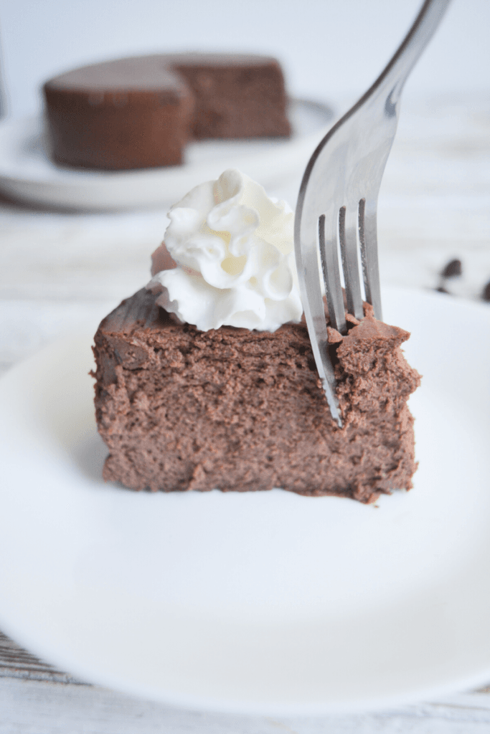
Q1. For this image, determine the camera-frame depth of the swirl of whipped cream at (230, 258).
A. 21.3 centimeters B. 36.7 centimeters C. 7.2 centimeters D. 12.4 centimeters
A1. A

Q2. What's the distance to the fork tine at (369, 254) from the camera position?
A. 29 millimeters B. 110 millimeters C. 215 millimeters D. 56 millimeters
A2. C

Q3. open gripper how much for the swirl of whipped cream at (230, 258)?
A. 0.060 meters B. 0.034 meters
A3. B

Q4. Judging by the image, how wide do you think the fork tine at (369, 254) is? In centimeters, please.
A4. 0.4 centimeters

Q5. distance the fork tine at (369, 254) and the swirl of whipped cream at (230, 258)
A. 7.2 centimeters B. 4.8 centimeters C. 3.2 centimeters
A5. C

